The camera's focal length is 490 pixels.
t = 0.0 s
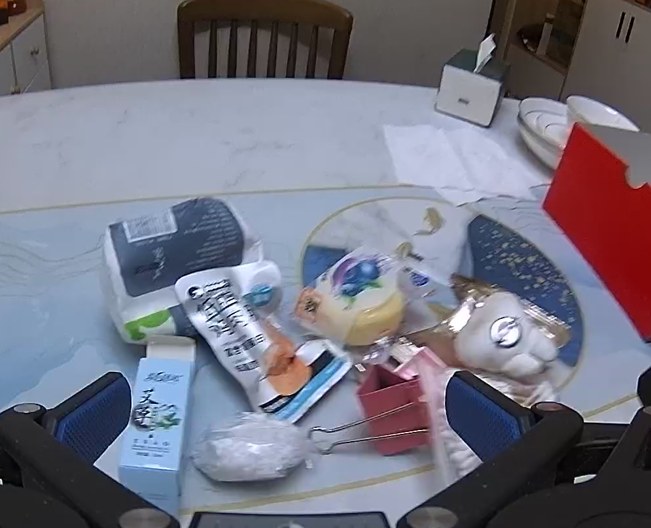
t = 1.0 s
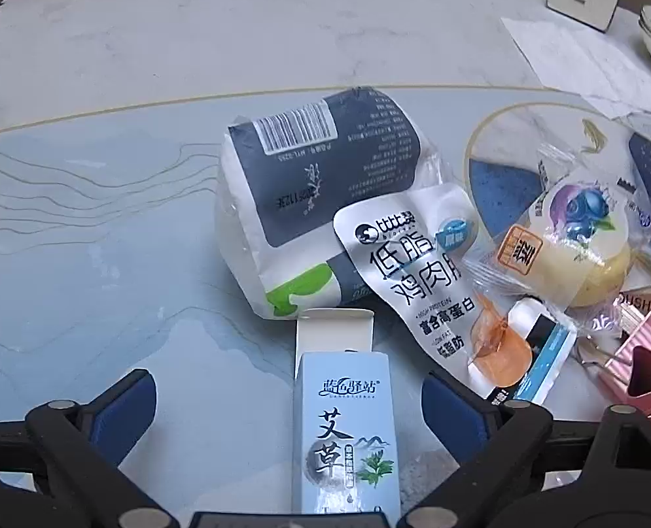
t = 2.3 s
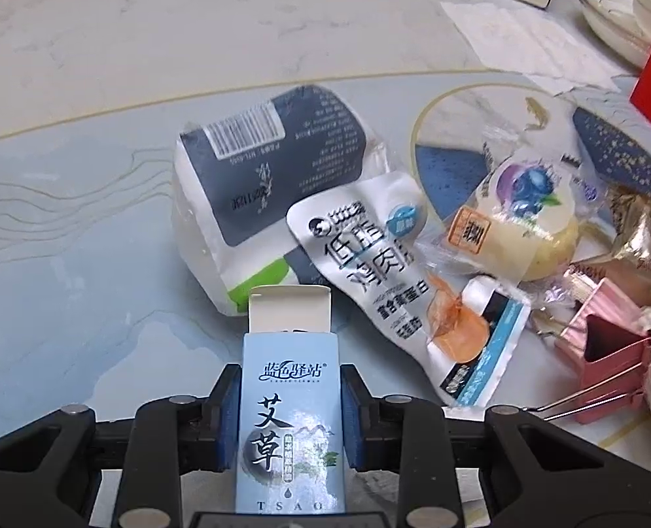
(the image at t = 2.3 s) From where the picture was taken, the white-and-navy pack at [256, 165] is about 0.187m away.
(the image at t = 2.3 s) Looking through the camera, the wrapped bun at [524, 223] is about 0.215m away.
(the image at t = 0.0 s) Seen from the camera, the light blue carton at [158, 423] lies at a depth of 0.237m.
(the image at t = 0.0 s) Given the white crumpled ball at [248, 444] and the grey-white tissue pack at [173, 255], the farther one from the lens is the grey-white tissue pack.
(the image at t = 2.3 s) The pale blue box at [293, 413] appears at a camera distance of 0.134m.
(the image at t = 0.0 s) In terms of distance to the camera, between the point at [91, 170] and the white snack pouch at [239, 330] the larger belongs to the point at [91, 170].
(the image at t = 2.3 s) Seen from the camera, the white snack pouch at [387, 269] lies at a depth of 0.208m.
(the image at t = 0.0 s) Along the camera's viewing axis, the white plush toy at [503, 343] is 0.267m out.
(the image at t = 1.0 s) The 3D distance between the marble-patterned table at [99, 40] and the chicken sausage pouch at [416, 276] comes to 0.343m.
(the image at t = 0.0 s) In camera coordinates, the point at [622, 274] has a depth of 0.399m.
